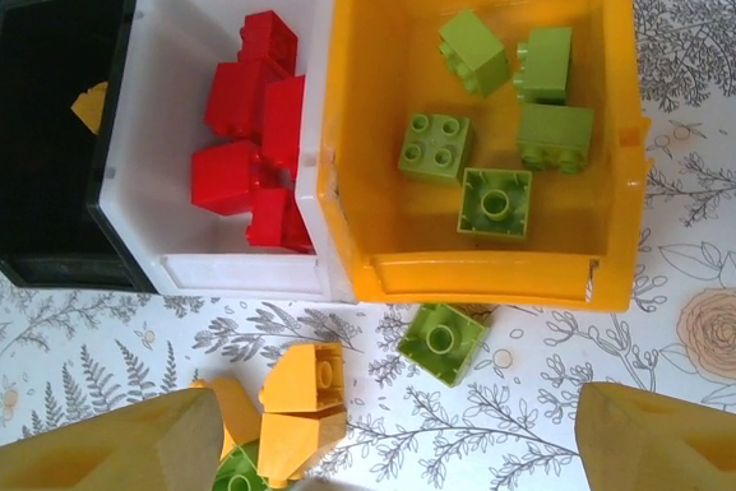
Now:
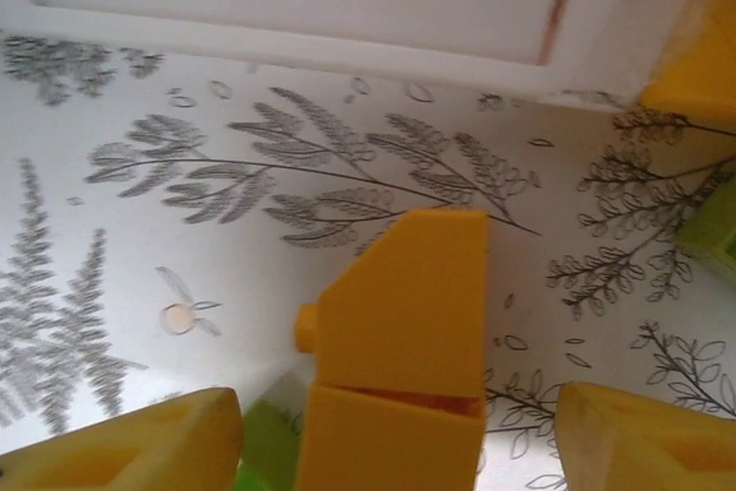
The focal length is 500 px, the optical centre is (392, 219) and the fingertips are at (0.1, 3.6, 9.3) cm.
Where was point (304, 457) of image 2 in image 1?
[262, 442]
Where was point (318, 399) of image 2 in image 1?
[266, 418]
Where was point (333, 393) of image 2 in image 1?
[271, 415]
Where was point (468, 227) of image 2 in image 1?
[309, 349]
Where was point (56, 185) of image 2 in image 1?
[180, 351]
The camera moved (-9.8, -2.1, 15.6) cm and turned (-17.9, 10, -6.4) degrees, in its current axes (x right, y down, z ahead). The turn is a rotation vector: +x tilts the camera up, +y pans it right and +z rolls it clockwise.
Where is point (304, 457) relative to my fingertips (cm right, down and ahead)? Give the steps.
Same point in image 1: (262, 442)
Lens distortion: small
Corrected for the turn = (262, 442) rotated by (17.9, -10, 6.4) degrees = (162, 261)
Parallax in y = 261 − 457 = -196 px
Pixels from centre = 261 − 219 = 42 px
Depth = (focal length × move down − pixels from centre × move ahead) / parallax = (500 × (-2.1) − 42 × 15.6) / (-196) = (-1050 − 655.2) / (-196) = -1705.2 / (-196) = 8.7 cm
Right of the camera = (x − centre x) × depth / focal length = (304 − 392) × 8.7 / 500 = -1.5 cm
Down from the camera = (y − centre y) × depth / focal length = (457 − 219) × 8.7 / 500 = 4.1 cm
Offset = (right, down, depth) − fingertips = (-1.5, 4.1, 8.7) − (0.1, 3.6, 9.3) = (-1.6, 0.5, -0.6) cm
Would the fingertips close on that exact spot? yes
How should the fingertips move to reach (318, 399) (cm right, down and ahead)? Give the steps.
Same point in image 1: (266, 418)
Lens distortion: small
Corrected for the turn = (266, 418) rotated by (17.9, -10, 6.4) degrees = (167, 239)
Parallax in y = 239 − 399 = -160 px
Pixels from centre = 239 − 219 = 20 px
Depth = (focal length × move down − pixels from centre × move ahead) / parallax = (500 × (-2.1) − 20 × 15.6) / (-160) = (-1050 − 312) / (-160) = -1362 / (-160) = 8.5 cm
Right of the camera = (x − centre x) × depth / focal length = (318 − 392) × 8.5 / 500 = -1.3 cm
Down from the camera = (y − centre y) × depth / focal length = (399 − 219) × 8.5 / 500 = 3.1 cm
Offset = (right, down, depth) − fingertips = (-1.3, 3.1, 8.5) − (0.1, 3.6, 9.3) = (-1.4, -0.5, -0.8) cm
Would the fingertips close on that exact spot? yes
